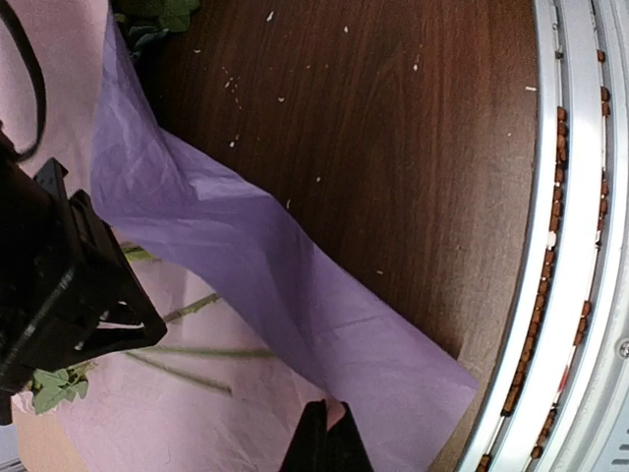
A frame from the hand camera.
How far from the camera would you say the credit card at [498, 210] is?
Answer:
I can't tell, because I don't see any credit card.
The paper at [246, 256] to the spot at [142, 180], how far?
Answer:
around 7.8 cm
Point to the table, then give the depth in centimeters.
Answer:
[393, 147], 17.5 cm
